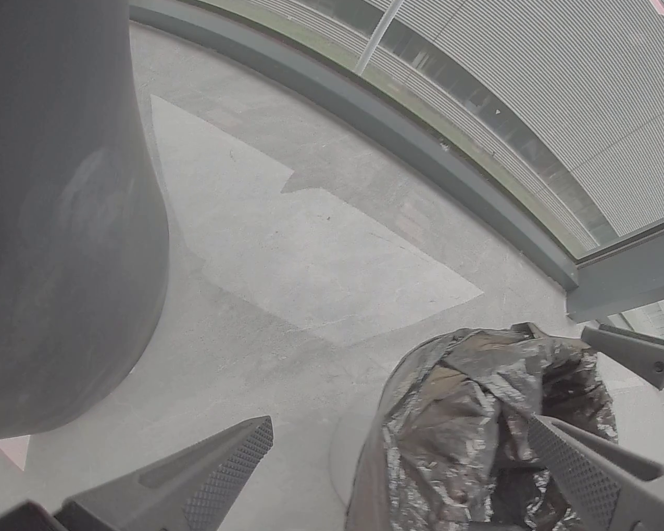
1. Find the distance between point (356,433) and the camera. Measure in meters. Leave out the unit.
0.291
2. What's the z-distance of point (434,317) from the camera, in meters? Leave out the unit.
0.401
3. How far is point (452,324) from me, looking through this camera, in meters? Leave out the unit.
0.406
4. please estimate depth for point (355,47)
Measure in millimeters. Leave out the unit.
443
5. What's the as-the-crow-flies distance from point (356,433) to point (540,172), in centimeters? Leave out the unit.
60.6
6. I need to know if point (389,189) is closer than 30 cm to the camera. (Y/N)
N
